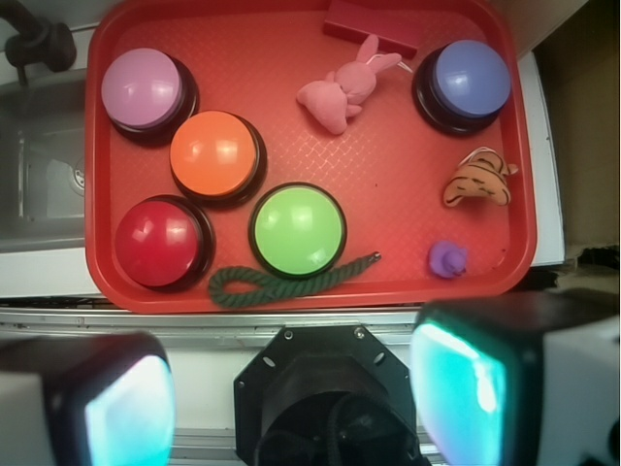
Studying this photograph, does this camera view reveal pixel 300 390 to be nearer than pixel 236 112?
Yes

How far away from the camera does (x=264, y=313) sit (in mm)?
289

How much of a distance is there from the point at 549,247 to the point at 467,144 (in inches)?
5.26

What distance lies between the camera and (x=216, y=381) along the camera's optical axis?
0.29 meters

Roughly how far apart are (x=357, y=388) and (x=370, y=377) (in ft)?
0.17

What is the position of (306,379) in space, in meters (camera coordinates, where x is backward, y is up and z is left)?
(-0.224, -0.100, -0.008)

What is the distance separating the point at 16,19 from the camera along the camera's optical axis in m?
0.26

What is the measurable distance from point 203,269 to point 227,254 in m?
0.03

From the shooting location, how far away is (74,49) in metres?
0.30

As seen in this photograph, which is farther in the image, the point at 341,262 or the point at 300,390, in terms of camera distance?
the point at 341,262

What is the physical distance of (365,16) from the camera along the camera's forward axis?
29.0 cm

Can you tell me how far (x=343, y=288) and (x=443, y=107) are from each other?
18.4 centimetres

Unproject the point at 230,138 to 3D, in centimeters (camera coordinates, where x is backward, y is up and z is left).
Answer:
(-27.0, 8.4, 5.5)

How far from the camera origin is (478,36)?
11.86 inches

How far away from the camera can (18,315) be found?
0.30 metres

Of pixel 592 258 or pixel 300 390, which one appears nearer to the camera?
pixel 300 390

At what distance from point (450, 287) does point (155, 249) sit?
259 millimetres

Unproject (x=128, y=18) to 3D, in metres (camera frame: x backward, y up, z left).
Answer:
(-0.300, 0.219, 0.167)

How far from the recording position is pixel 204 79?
30.4 centimetres

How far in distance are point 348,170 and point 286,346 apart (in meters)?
0.17

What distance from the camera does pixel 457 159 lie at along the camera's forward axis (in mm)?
297
